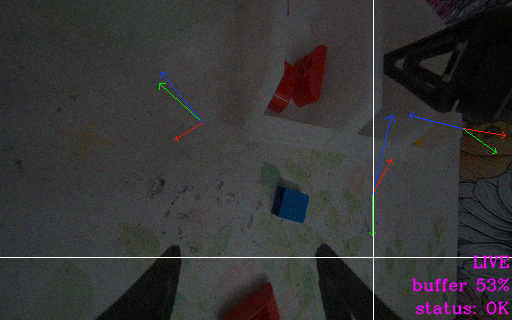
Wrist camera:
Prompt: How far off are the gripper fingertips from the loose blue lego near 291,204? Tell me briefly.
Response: About 11.4 cm.

